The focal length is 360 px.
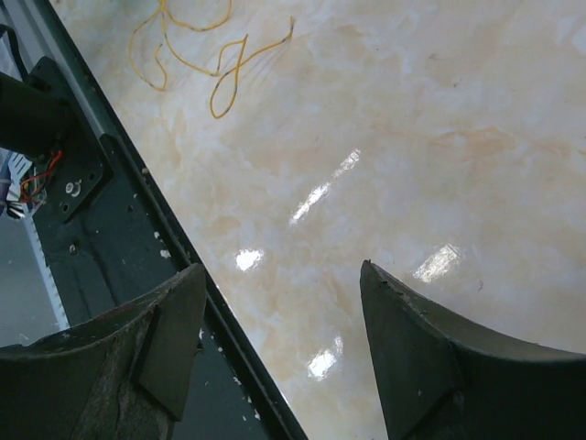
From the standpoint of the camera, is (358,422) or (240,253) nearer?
(358,422)

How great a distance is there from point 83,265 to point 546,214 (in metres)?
0.326

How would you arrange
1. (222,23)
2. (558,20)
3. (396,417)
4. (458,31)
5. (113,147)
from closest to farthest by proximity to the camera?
(396,417) < (558,20) < (458,31) < (222,23) < (113,147)

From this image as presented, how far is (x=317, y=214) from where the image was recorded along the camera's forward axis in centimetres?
22.2

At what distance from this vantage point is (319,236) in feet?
0.716

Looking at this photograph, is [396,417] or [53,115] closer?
[396,417]

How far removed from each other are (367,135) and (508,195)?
0.083 meters

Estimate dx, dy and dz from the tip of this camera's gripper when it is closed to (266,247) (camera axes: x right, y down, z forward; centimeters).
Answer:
(-1.3, -0.4, 8.4)

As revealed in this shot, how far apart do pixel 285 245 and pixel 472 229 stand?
0.107 metres

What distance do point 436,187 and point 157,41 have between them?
0.277 meters

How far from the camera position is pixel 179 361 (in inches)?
4.32

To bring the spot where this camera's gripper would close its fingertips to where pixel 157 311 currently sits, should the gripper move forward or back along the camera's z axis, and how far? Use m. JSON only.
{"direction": "back", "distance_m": 0.056}

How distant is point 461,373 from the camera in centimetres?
6.4

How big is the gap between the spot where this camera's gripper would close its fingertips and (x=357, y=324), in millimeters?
73

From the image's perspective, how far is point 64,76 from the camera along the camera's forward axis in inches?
14.73

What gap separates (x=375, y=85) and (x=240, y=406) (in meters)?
0.214

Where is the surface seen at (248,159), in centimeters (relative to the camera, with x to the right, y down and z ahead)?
(-3.1, -4.5, 25.2)

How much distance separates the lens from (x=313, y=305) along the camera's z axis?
21.2 centimetres

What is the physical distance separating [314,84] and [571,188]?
0.157 metres

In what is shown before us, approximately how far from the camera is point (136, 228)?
28.7 centimetres

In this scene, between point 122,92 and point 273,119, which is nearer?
point 273,119

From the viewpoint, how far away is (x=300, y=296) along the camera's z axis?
21.7 cm

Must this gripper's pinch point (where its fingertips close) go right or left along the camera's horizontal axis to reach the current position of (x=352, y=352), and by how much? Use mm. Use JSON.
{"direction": "right", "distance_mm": 36}

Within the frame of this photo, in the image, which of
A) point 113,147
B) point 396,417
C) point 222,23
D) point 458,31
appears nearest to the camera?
point 396,417

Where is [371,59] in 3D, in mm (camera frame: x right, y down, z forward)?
(49, -103, 224)

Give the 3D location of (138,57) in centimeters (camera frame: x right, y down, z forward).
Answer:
(-14.3, -15.3, 32.9)

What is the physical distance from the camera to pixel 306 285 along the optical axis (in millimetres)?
216
